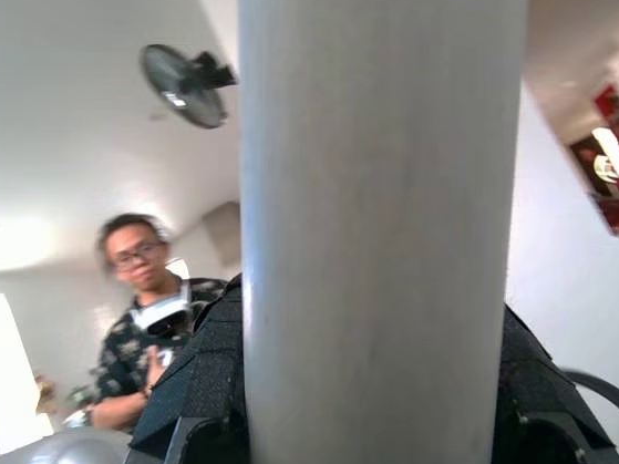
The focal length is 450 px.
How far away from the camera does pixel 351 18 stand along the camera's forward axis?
2.27 inches

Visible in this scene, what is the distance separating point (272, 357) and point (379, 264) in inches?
0.71

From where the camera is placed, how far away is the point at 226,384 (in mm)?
62

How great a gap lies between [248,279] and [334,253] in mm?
13

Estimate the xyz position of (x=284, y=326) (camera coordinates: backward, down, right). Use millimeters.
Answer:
(-57, 12, -3)

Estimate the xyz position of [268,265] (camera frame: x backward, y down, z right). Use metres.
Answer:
(-0.060, 0.005, -0.005)

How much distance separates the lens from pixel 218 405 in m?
0.060

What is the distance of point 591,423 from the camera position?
0.063m

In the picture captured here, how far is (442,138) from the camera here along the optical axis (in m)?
0.057

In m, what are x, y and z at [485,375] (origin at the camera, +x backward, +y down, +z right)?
(-0.058, 0.019, 0.023)

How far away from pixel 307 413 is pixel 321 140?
3.5 cm

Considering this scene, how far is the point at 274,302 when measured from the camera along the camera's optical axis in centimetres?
5.9

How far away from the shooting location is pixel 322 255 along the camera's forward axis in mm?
57

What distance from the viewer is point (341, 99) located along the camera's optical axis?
5.8cm

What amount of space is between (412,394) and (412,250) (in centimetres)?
1.7

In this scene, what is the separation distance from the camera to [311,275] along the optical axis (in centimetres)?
5.7
